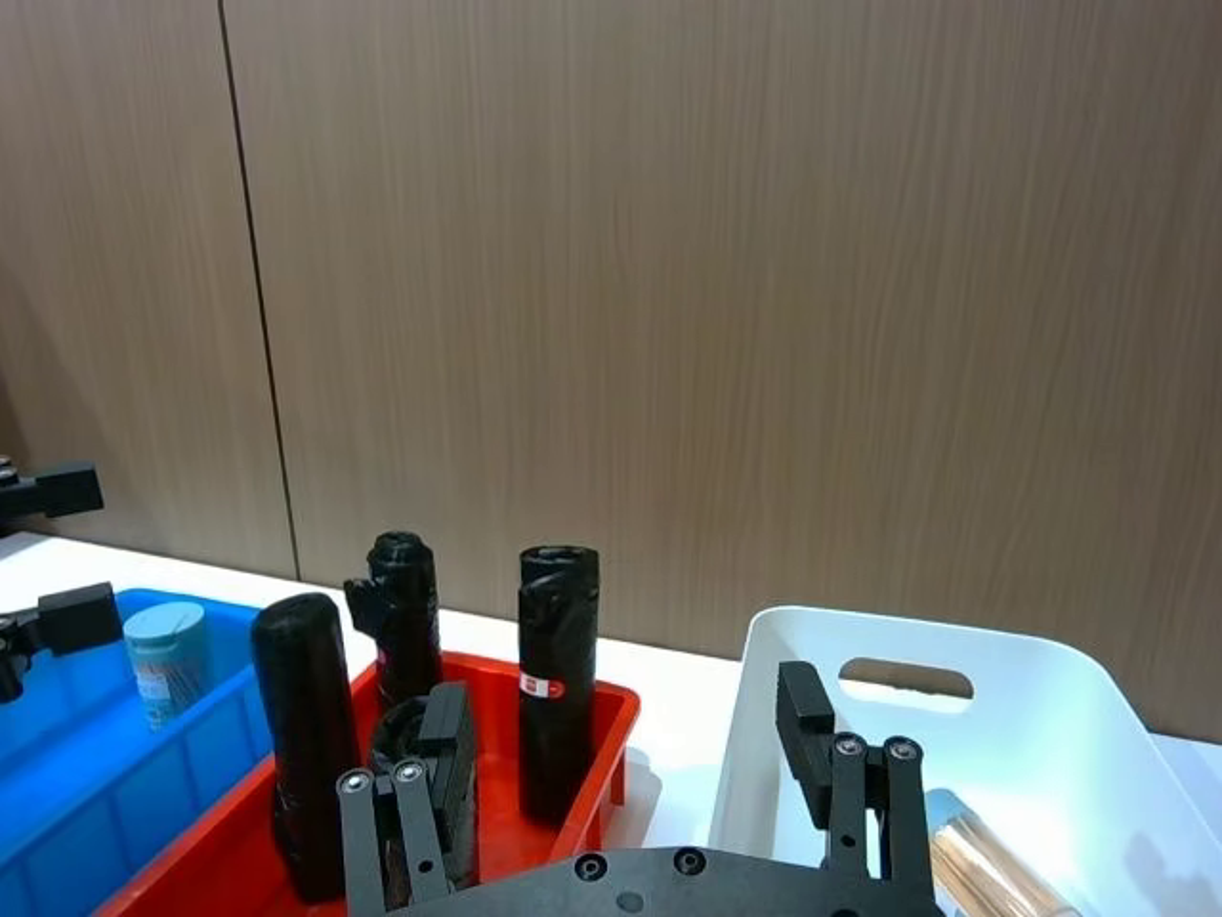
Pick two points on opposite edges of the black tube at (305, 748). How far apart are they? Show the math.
True size: about 3.8 cm
Edge pixels: (276, 752), (355, 743)
Apparent size = sqrt((355 - 276)^2 + (752 - 743)^2) = 80 px
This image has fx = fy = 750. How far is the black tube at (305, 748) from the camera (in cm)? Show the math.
Distance = focal length * true size / apparent size = 750 * 3.8 / 80 = 35.6 cm
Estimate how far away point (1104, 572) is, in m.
0.513
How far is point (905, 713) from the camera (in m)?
0.467
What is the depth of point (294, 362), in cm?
66.6
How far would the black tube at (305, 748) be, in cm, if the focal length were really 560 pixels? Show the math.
Distance = focal length * true size / apparent size = 560 * 3.8 / 80 = 26.6 cm
